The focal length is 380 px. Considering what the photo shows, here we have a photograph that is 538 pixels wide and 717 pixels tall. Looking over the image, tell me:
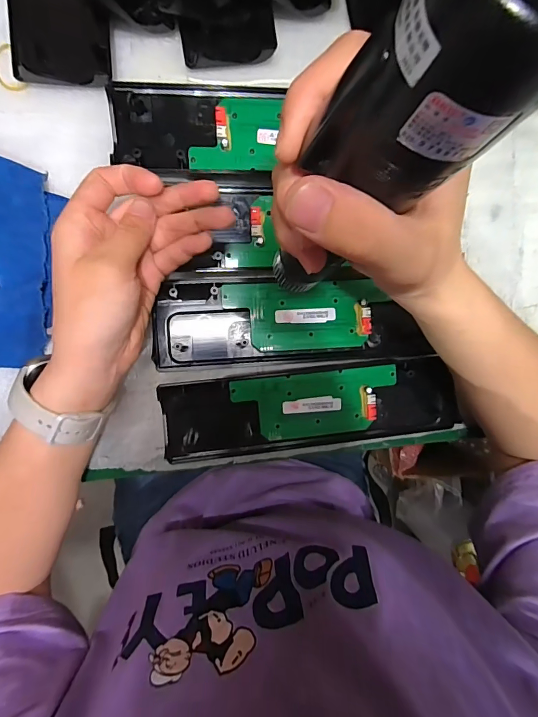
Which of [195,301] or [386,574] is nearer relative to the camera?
[386,574]

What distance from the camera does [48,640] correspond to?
26.7cm

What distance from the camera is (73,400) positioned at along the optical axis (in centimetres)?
22.9

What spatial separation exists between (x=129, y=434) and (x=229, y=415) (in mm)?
82

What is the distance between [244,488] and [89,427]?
0.222 meters

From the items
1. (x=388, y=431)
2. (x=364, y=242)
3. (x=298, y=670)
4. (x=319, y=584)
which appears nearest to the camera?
(x=364, y=242)

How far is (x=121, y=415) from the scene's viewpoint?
0.307 m

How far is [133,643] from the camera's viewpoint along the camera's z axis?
0.244 metres

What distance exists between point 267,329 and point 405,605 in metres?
0.207

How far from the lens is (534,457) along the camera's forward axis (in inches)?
11.07

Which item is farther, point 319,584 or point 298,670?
point 319,584

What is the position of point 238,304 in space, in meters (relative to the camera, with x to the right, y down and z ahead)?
(-0.024, -0.043, 0.304)

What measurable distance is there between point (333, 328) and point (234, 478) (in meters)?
0.225

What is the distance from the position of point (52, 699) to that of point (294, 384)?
0.250 meters

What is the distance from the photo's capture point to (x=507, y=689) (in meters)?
0.191

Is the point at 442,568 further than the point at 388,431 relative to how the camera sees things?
No

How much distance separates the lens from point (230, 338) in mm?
311

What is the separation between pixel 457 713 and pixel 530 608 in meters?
0.072

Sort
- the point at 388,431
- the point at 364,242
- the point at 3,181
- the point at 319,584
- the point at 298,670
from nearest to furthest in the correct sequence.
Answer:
1. the point at 364,242
2. the point at 298,670
3. the point at 319,584
4. the point at 3,181
5. the point at 388,431

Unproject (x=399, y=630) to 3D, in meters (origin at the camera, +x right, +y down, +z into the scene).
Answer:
(0.076, 0.158, 0.223)

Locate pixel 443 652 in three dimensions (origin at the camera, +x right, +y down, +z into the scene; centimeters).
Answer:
(9.6, 16.2, 21.1)

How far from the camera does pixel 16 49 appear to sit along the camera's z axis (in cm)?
27.0

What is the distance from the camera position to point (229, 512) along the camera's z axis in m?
0.395
